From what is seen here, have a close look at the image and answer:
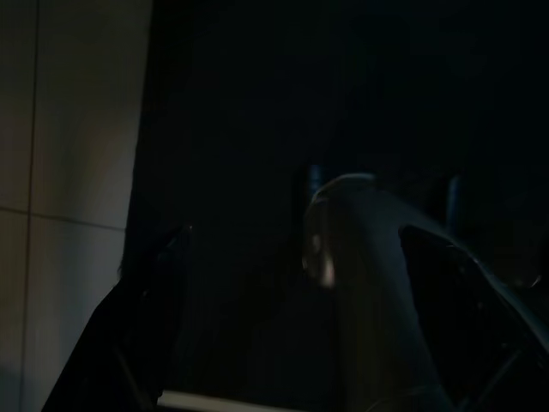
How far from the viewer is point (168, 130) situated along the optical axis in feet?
1.69

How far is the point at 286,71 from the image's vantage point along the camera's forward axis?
0.49 metres

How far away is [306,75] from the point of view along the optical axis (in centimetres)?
49.5

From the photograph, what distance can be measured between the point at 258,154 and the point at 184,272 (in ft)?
1.41

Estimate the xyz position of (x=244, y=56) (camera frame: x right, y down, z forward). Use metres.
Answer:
(-0.046, -0.217, 0.491)

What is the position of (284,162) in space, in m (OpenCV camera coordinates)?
(0.012, -0.067, 0.520)

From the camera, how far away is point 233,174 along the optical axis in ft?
1.73

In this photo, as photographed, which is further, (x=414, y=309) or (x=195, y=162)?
(x=195, y=162)

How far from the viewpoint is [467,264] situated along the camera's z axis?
83mm

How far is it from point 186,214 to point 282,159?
174mm

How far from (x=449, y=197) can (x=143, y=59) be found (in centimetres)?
50.2

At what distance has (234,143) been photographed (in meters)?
0.52

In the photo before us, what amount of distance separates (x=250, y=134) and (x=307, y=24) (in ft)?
0.57

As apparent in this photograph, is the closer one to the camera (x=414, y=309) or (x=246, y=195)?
(x=414, y=309)

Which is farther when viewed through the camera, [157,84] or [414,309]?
[157,84]

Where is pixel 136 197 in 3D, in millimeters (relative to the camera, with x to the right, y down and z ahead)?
(-222, -15, 544)

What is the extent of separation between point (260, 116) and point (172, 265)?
1.451ft

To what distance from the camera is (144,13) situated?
48.4 centimetres

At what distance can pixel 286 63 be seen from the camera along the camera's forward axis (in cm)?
49.2

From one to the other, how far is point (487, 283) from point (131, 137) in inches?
21.08

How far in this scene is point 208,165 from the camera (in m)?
0.52
